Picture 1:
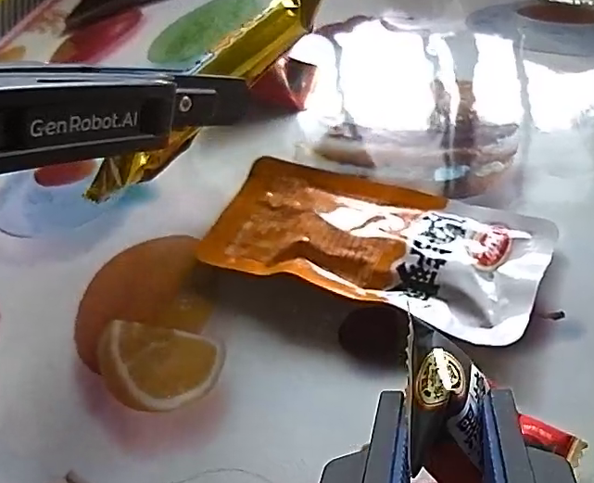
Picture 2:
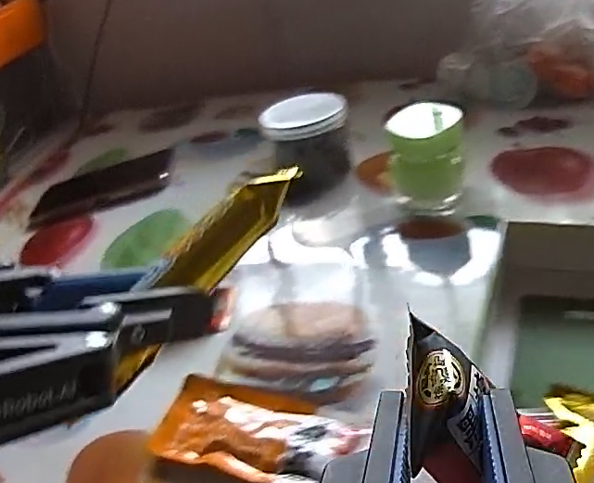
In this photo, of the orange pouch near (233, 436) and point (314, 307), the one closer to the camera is the orange pouch near (233, 436).
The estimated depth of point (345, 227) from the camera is 415 mm.
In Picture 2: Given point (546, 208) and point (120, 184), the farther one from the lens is point (120, 184).
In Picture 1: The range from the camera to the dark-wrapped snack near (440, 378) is 112 mm.
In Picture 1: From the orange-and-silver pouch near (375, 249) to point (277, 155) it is 83 mm.
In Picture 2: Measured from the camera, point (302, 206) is 453 mm away.
